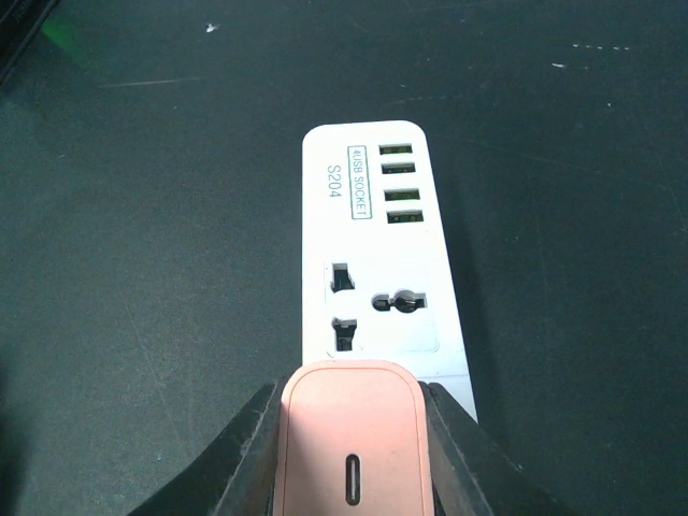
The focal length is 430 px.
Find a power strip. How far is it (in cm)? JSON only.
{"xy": [378, 287], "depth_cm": 14.0}
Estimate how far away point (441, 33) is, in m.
0.24
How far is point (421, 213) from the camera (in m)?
0.15
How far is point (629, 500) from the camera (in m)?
0.13
